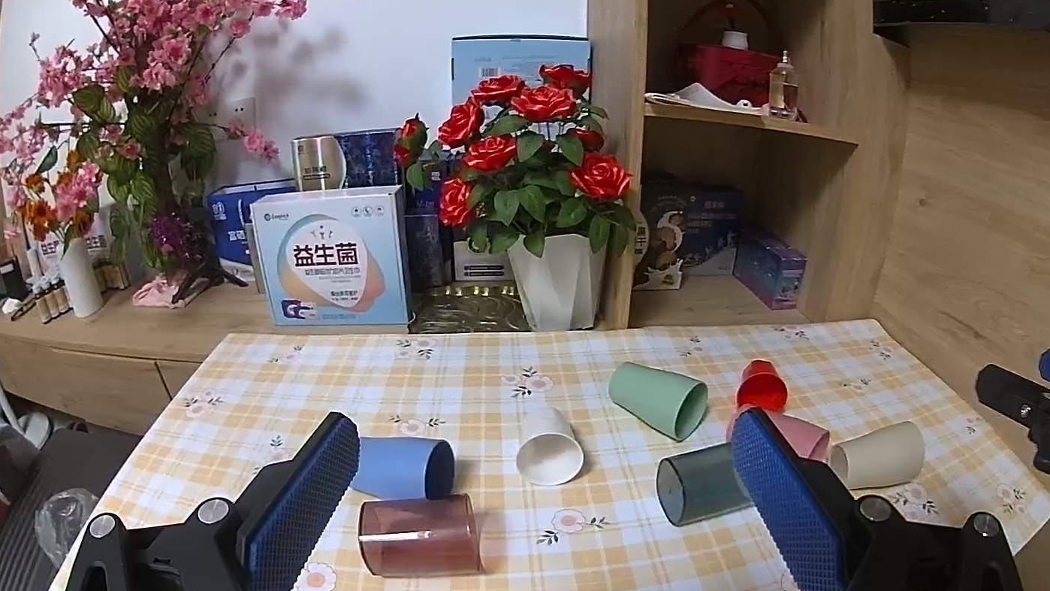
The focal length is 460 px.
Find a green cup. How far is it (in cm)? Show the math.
Location: (668, 399)
Edge pixels: (645, 422), (670, 371)
Span in pixels = √((670 - 645)² + (422 - 371)²) = 57 px
Actual span ≈ 6.4 cm
Distance from the camera = focal length · actual span / span in pixels = 460 · 6.4 / 57 = 51.6 cm
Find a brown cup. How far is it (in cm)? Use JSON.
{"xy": [405, 538], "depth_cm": 30.5}
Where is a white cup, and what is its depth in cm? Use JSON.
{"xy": [552, 454], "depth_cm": 43.0}
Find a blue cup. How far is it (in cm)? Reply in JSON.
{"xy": [397, 468], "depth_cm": 37.0}
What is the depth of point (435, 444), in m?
0.388
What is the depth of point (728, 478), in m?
0.367
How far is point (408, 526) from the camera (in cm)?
31.1
